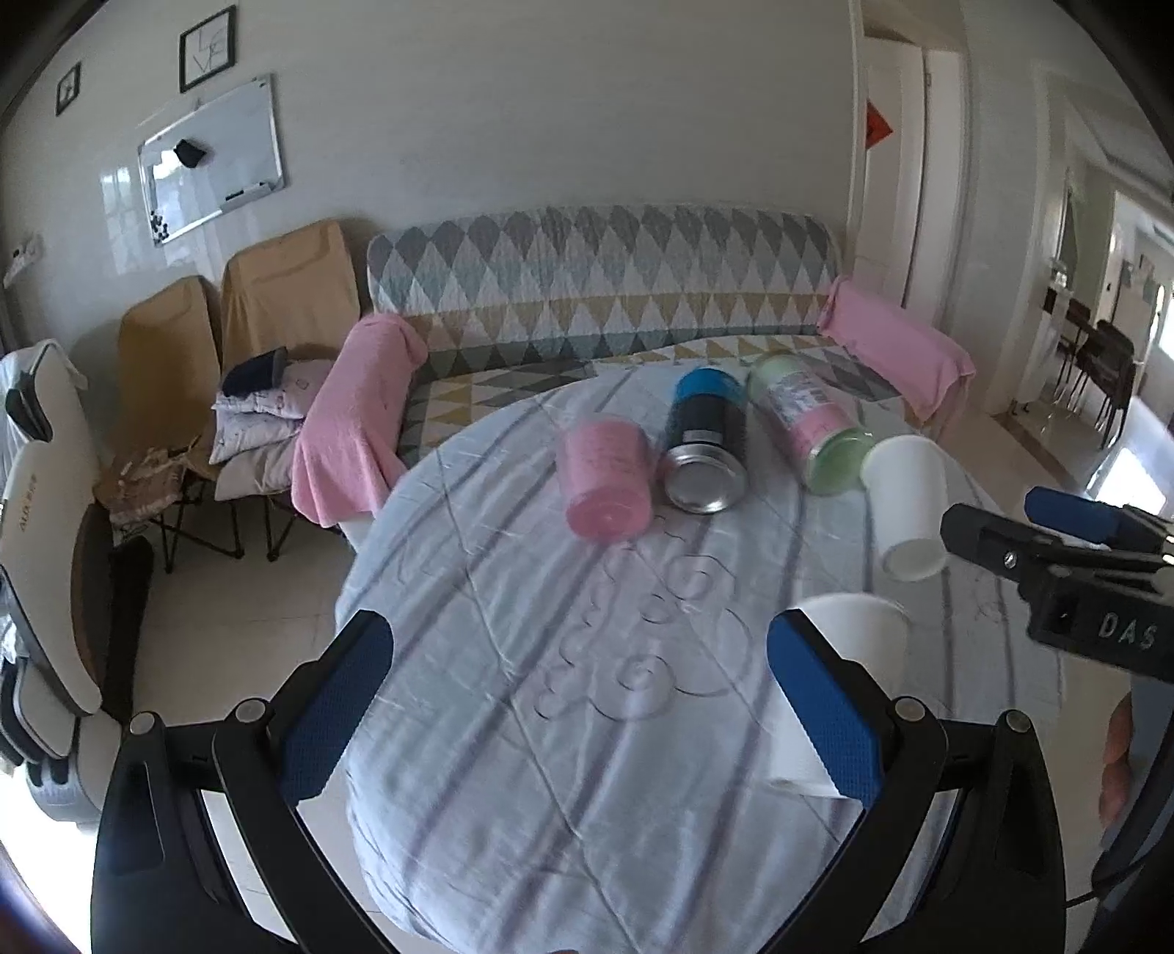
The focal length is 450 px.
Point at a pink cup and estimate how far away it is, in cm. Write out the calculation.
Location: (601, 452)
Edge pixels: (600, 417), (608, 542)
Size in pixels = √((608 − 600)² + (542 − 417)²) = 125 px
True size ≈ 8.3 cm
Depth = focal length × true size / size in pixels = 450 × 8.3 / 125 = 29.9 cm
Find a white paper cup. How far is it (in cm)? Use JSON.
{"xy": [902, 472], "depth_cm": 24.9}
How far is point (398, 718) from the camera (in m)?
0.204
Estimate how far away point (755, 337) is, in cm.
133.9
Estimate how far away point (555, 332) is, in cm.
124.0
